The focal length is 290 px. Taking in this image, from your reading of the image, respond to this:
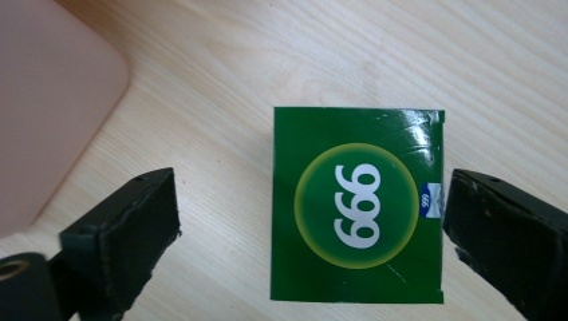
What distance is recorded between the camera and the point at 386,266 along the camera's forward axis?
12.6cm

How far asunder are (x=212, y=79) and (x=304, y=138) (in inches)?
4.20

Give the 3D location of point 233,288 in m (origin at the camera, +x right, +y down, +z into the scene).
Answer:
(-0.034, 0.088, 0.199)

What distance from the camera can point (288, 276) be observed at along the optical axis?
126 mm

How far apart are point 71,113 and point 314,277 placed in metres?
0.16

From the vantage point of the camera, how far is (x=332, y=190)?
12.7cm

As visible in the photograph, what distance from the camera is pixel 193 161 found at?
0.20 metres

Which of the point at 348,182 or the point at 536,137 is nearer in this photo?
the point at 348,182

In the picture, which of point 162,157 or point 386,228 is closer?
point 386,228

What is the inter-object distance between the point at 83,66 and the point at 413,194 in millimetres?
178

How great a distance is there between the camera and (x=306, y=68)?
20.3 centimetres

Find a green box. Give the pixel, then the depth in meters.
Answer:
(355, 201), 0.127 meters

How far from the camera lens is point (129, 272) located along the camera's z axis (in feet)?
0.22

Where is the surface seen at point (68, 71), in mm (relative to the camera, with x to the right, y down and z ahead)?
(-109, -45, 147)

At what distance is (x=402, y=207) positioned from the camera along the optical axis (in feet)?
0.42

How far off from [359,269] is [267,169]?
9.7 centimetres

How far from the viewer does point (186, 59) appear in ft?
0.67
